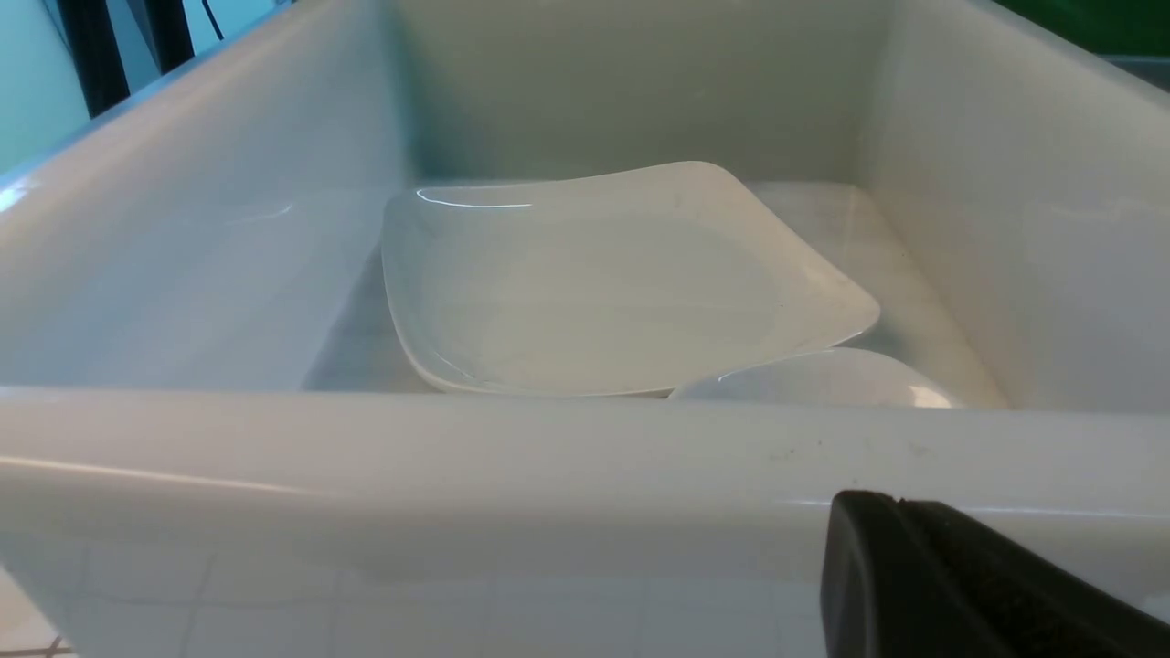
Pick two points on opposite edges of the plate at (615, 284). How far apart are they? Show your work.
Physical size ≈ 24.7 cm
Edges: (390, 307), (828, 263)
Apparent size = √((828 - 390)² + (307 - 263)²) = 440 px
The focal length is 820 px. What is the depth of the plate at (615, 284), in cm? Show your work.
Depth = focal length × physical size / apparent size = 820 × 24.7 / 440 = 46.0 cm
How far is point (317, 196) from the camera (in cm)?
39.9
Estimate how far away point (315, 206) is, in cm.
39.7
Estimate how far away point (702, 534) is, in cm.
13.4
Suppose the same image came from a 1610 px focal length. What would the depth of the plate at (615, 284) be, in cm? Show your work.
Depth = focal length × physical size / apparent size = 1610 × 24.7 / 440 = 90.4 cm
